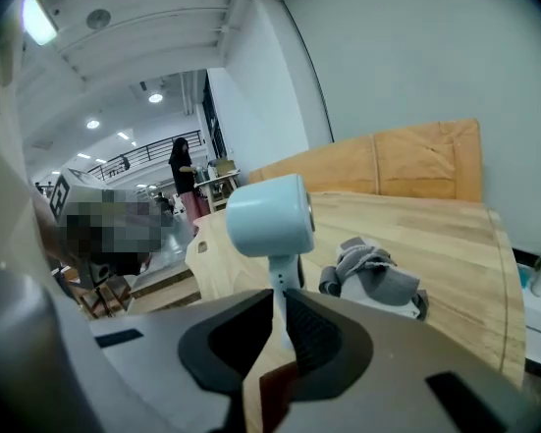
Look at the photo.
1. please estimate depth for pixel x=277, y=167
Somewhere near 126.4 cm.
2. Estimate how far from the lens pixel x=378, y=203 is.
The camera is 45.8 cm from pixel x=378, y=203.
3. Pixel x=390, y=292: less than 20 cm from camera?
yes
4. Figure out the depth difference between pixel x=275, y=99 and the closer pixel x=350, y=258
82.2 cm behind.
5. Estimate the camera's range to pixel x=392, y=179.
Roughly 49.1 cm from the viewpoint.
